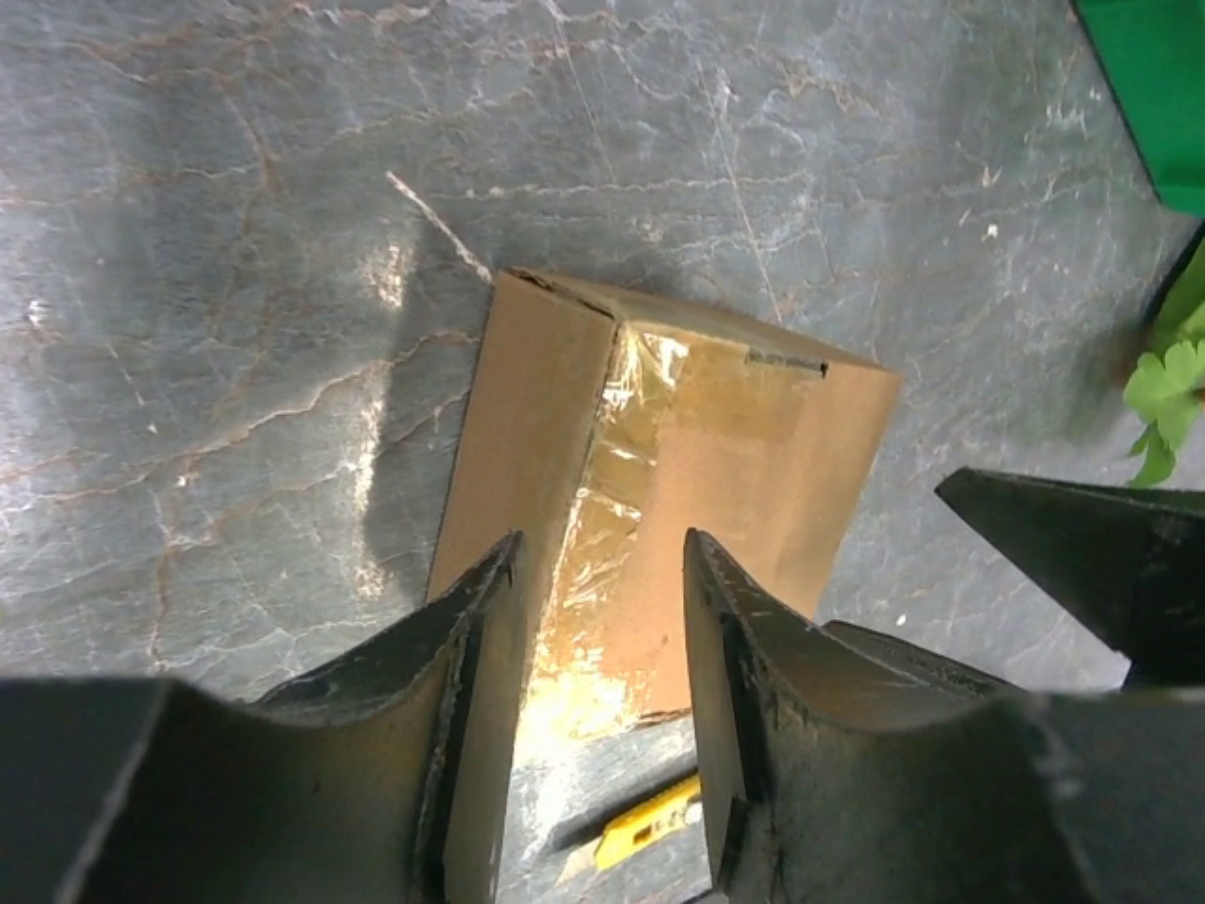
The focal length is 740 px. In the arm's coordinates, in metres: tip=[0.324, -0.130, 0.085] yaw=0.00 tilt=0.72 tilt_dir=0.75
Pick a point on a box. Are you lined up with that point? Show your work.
Box: pixel (633, 419)
Where the gripper would land if lowered straight down: (545, 504)
Error right in the image ≈ 0.017 m
Error up in the image ≈ 0.021 m
Image right, in the arm's axes = (cos(yaw), sin(yaw)) = (cos(0.00), sin(0.00)) = (1.000, 0.000)
Image up, in the arm's axes = (-sin(yaw), cos(yaw)) = (0.000, 1.000)
Move = error right · image right + error up · image up = 0.017 · (1.000, 0.000) + 0.021 · (0.000, 1.000) = (0.017, 0.021) m
Goal = tip + move = (0.324, -0.130) + (0.017, 0.021) = (0.341, -0.109) m
Length of the move = √(0.017² + 0.021²) = 0.027 m
Lined up (within 0.02 m)? 0.027 ≥ 0.02, so no
